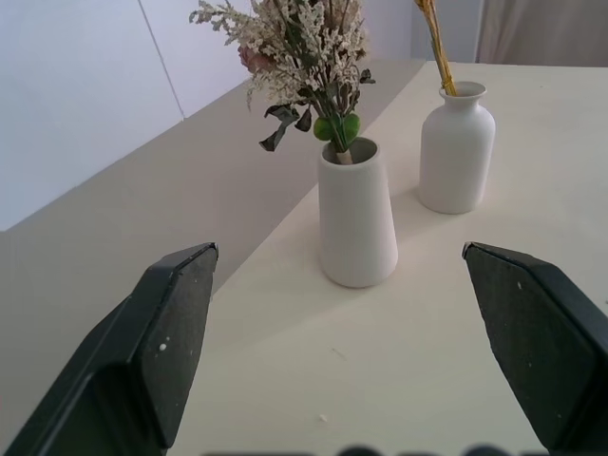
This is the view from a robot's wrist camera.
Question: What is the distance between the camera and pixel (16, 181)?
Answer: Approx. 57.0 centimetres

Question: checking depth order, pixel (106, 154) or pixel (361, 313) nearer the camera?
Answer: Pixel (361, 313)

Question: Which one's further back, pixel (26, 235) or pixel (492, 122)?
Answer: Pixel (26, 235)

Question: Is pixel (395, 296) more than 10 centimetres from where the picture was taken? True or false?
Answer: True

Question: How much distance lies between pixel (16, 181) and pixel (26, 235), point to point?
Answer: Approx. 8.3 centimetres

